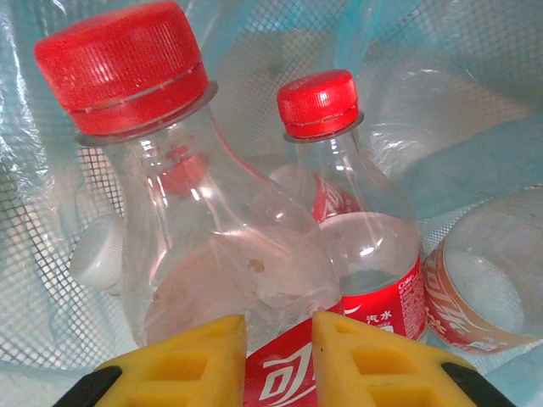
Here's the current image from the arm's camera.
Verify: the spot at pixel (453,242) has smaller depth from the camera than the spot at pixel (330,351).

No

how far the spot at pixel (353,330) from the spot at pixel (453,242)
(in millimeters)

96 mm

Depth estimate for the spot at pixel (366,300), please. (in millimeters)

146 mm

